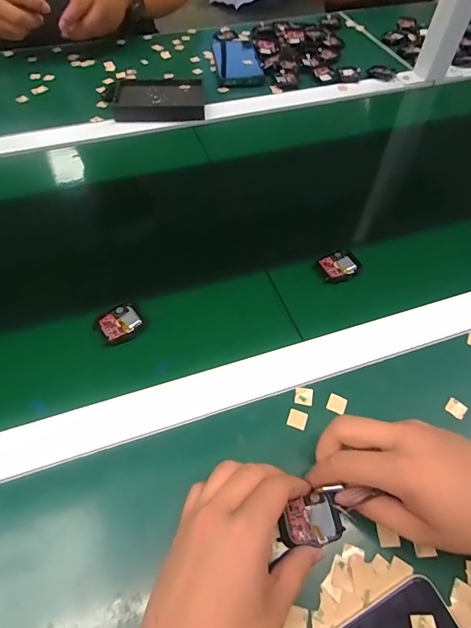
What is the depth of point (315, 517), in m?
0.280
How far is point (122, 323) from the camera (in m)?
0.380
